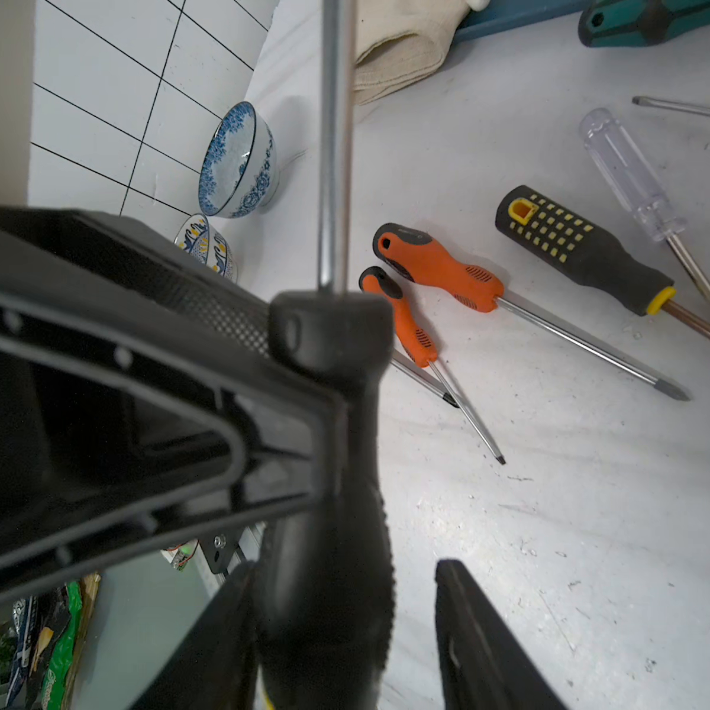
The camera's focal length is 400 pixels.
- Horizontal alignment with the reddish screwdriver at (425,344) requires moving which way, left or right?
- right
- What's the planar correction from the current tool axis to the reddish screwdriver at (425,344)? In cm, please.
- right: 5.0cm, down: 2.4cm
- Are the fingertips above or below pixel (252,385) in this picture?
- below
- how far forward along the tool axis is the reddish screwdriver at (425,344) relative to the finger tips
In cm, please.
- 17.8cm
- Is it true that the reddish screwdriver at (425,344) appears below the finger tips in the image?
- no
